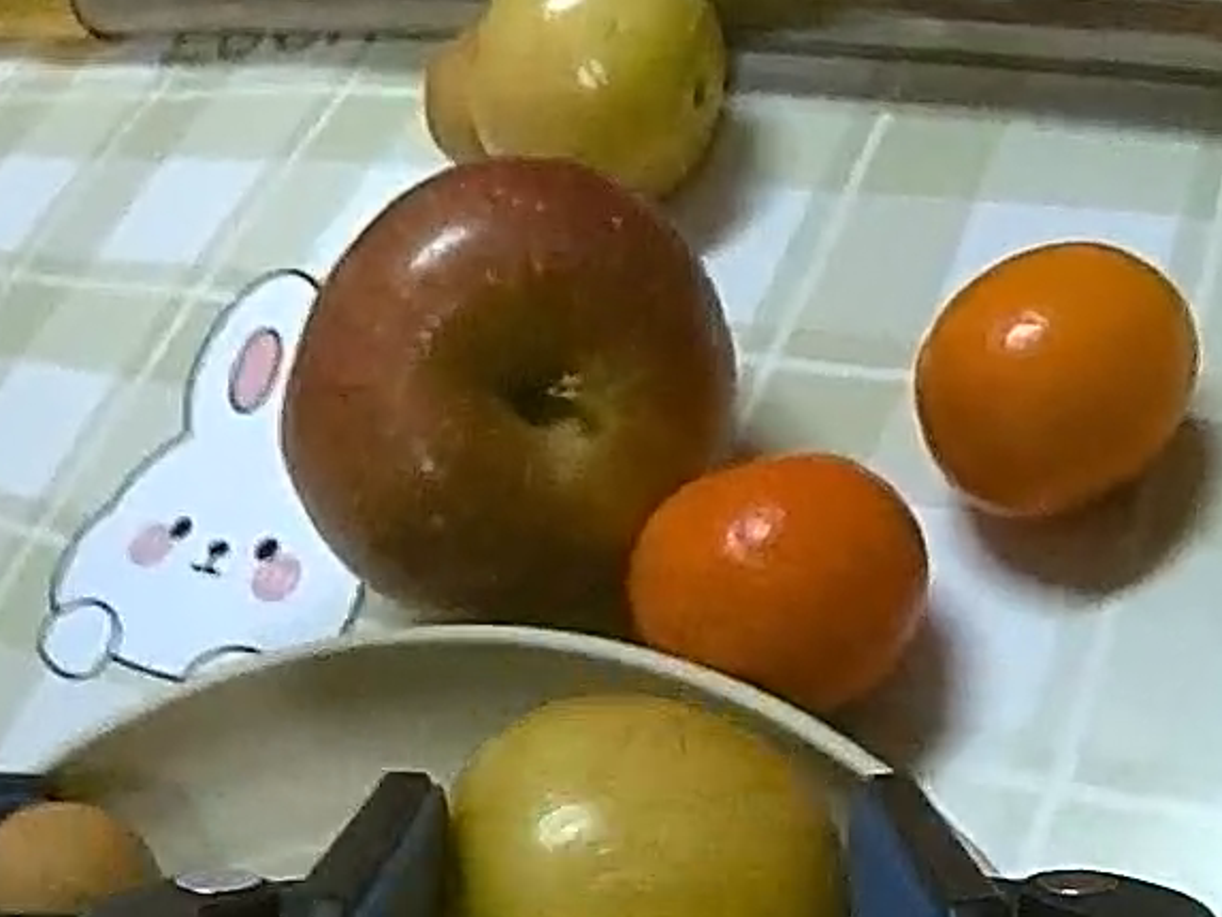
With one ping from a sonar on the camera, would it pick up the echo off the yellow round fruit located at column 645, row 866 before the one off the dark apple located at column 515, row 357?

yes

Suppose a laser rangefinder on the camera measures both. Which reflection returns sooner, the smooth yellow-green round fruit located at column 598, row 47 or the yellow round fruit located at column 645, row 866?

the yellow round fruit

